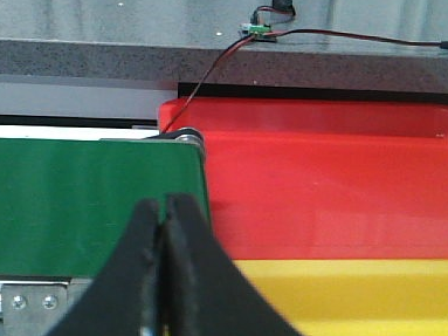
**Question:** Lateral offset direction of the yellow tray at pixel [374, 309] relative to the TCP: left or right?
**Answer:** Right.

**Question:** From the hand camera, give the yellow tray at pixel [374, 309]'s vertical offset from the gripper centerline.
**Answer:** Down: 18.6 cm.

